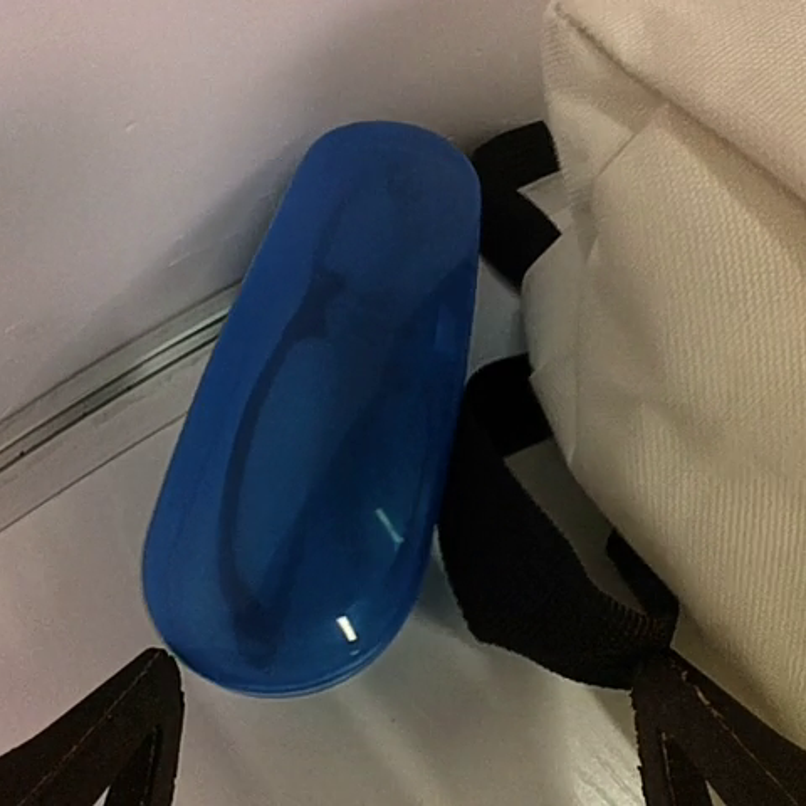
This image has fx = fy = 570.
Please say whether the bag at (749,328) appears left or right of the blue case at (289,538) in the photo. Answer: right
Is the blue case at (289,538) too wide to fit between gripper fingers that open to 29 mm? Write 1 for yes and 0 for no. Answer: 1
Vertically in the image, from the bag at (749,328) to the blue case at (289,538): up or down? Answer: down
